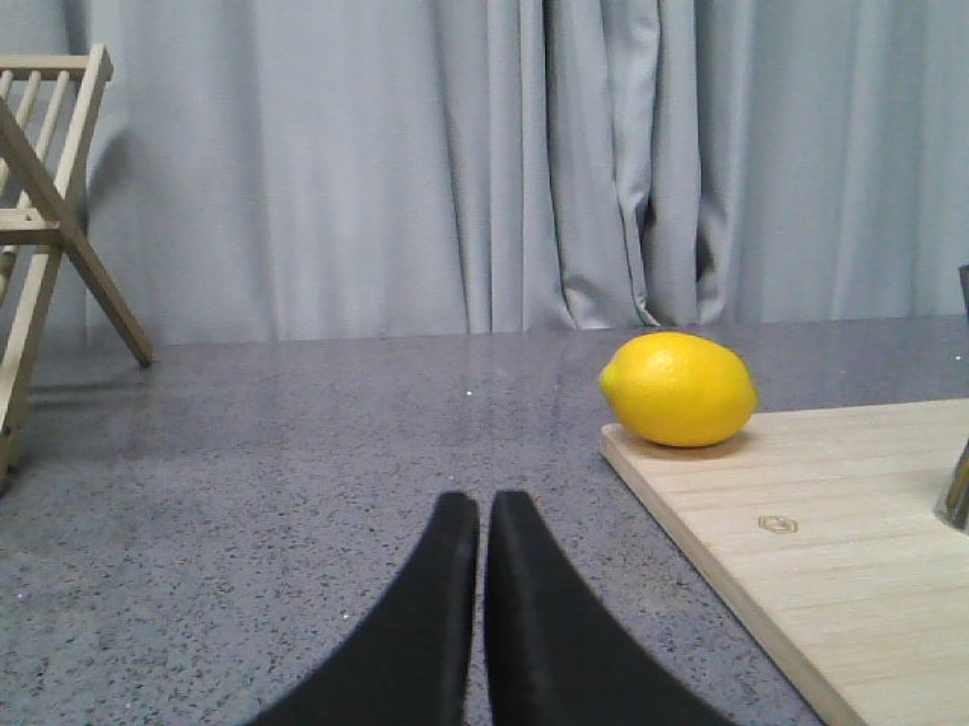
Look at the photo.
Determine the physical width of the lemon @ column 677, row 387. Report lengths in centimeters. Format: JSON Answer: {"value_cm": 8.6}
I'd like to know which is nearer the camera: the wooden rack @ column 46, row 214 or the lemon @ column 677, row 387. Format: JSON Answer: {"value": "lemon"}
Estimate the true distance between the lemon @ column 677, row 387 and the wooden rack @ column 46, row 214. Report lengths in centimeters. Format: JSON Answer: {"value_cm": 41.1}
